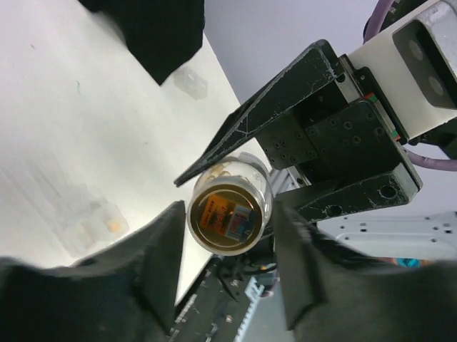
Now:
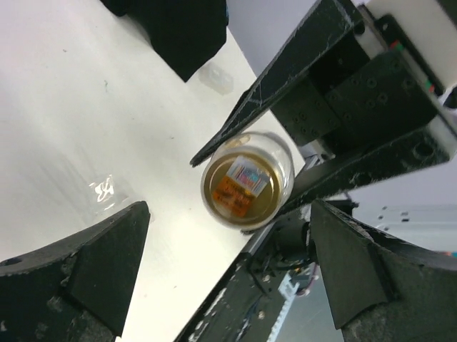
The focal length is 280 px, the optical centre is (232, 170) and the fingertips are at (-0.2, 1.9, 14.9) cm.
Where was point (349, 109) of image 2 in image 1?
[326, 145]
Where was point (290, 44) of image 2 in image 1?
[278, 83]
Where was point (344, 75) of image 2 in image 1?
[324, 112]
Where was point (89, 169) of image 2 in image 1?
[59, 176]
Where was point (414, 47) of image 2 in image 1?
[386, 99]
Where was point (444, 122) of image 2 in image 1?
[406, 169]
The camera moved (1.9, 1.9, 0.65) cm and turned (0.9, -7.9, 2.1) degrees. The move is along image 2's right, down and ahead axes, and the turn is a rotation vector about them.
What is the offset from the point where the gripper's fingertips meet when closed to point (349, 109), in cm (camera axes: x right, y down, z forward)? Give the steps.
Match in image 1: (326, 145)
Lens distortion: small
With the camera's turn undone = (326, 145) rotated by (-0.9, 7.9, -2.1) degrees = (370, 144)
Shift in y = 144 − 109 = 35 px
Pixels from centre = 144 − 170 = -26 px
Depth = (focal length × move down − pixels from centre × move ahead) ÷ shift = (280 × 1.9 − (-26) × 0.65) ÷ 35 = (532 − (-16.9)) ÷ 35 = 548.9 ÷ 35 = 15.7 cm
Right of the camera = (x − centre x) × depth ÷ focal length = (349 − 232) × 15.7 ÷ 280 = 6.6 cm
Down from the camera = (y − centre y) × depth ÷ focal length = (109 − 170) × 15.7 ÷ 280 = -3.4 cm
Offset = (right, down, depth) − fingertips = (6.6, -3.4, 15.7) − (-0.2, 1.9, 14.9) = (6.8, -5.3, 0.8) cm
Is that point where the fingertips would close? no
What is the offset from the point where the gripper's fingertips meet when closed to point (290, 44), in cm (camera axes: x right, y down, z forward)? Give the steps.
Match in image 1: (278, 83)
Lens distortion: small
With the camera's turn undone = (278, 83) rotated by (-0.9, 7.9, -2.1) degrees = (315, 83)
Shift in y = 83 − 44 = 39 px
Pixels from centre = 83 − 170 = -87 px
Depth = (focal length × move down − pixels from centre × move ahead) ÷ shift = (280 × 1.9 − (-87) × 0.65) ÷ 39 = (532 − (-56.55)) ÷ 39 = 588.55 ÷ 39 = 15.1 cm
Right of the camera = (x − centre x) × depth ÷ focal length = (290 − 232) × 15.1 ÷ 280 = 3.1 cm
Down from the camera = (y − centre y) × depth ÷ focal length = (44 − 170) × 15.1 ÷ 280 = -6.8 cm
Offset = (right, down, depth) − fingertips = (3.1, -6.8, 15.1) − (-0.2, 1.9, 14.9) = (3.3, -8.7, 0.2) cm
Is that point where the fingertips would close? no
